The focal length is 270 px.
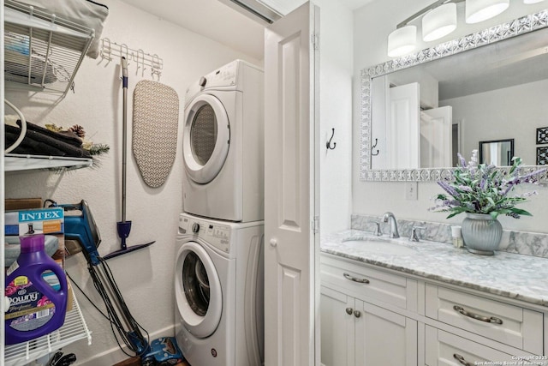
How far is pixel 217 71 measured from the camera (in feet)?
5.37

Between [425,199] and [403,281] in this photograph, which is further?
[425,199]

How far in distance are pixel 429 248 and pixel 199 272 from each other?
1.45 metres

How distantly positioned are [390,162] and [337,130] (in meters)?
0.45

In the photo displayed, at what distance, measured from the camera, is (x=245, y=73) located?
5.02ft

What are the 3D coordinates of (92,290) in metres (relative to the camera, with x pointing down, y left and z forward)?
(0.68, 1.16, 1.71)

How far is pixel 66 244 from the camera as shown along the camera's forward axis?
1.39 metres

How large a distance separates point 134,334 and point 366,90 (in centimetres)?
238

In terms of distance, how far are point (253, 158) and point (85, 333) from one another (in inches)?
42.7

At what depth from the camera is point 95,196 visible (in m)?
1.73

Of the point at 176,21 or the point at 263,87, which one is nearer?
the point at 263,87

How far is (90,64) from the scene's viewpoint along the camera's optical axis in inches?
66.8

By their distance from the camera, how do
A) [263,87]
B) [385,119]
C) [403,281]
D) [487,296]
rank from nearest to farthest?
[487,296] < [403,281] < [263,87] < [385,119]

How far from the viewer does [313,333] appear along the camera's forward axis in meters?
1.22

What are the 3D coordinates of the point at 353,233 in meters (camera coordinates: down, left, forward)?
(0.38, -0.59, 1.99)

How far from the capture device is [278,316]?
135 centimetres

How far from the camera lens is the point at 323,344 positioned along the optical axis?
1597mm

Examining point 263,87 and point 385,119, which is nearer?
point 263,87

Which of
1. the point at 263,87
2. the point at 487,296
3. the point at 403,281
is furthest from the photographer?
the point at 263,87

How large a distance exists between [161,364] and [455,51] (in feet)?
8.86

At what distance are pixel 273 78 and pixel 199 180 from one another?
0.78m

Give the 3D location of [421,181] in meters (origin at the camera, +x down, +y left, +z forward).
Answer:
(-0.01, -1.00, 1.82)

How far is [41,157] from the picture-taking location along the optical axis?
767mm
